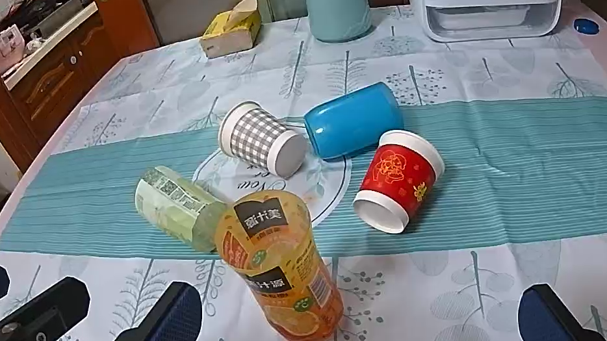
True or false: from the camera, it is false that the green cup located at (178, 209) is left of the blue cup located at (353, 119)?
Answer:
False
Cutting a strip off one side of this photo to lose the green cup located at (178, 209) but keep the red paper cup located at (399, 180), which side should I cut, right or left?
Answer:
Left
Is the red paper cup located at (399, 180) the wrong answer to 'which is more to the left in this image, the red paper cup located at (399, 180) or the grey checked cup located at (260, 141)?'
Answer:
Yes
